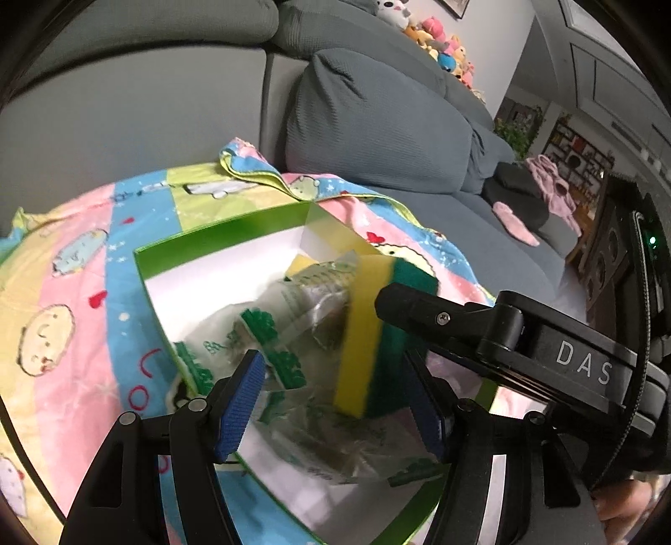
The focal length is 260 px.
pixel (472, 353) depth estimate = 7.9 centimeters
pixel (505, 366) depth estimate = 5.7 centimeters
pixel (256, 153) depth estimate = 48.7 centimeters
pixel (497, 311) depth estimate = 6.1 centimeters
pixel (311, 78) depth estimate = 42.2 centimeters
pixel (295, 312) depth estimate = 15.3 centimeters
